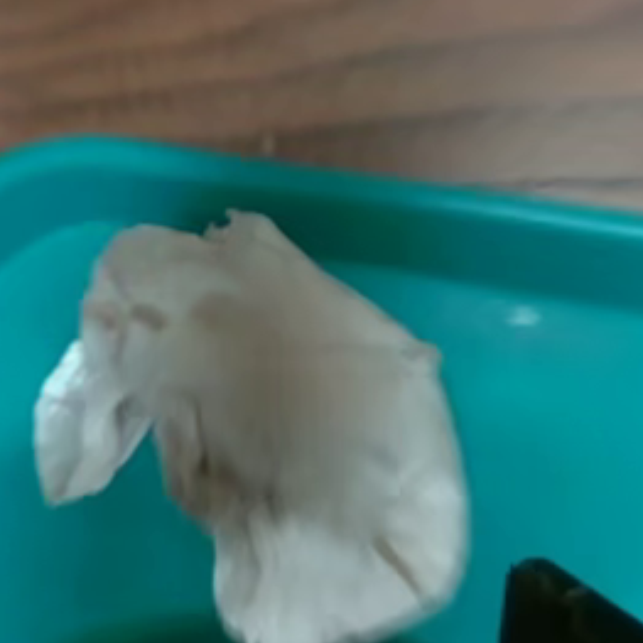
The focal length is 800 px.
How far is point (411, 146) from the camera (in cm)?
15.6
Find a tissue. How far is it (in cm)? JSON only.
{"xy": [236, 357], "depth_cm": 10.6}
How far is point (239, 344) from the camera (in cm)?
10.6
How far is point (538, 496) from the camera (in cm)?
14.9
